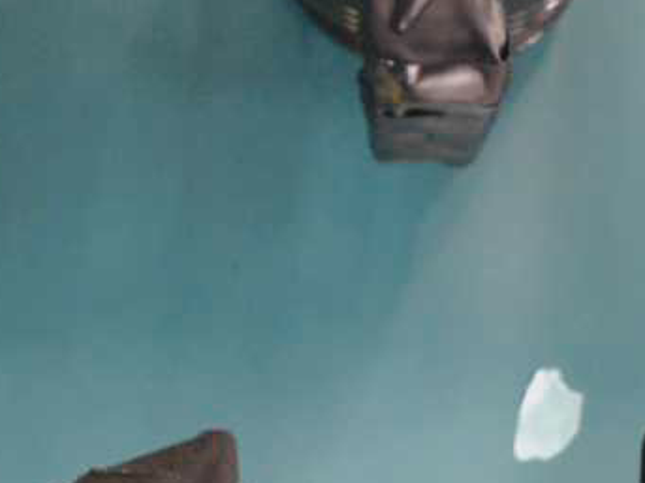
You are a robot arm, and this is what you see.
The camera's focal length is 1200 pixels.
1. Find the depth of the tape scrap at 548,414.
Approx. 0.239 m
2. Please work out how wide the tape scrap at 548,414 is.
Approx. 0.013 m
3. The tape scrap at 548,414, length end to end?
Approx. 0.018 m
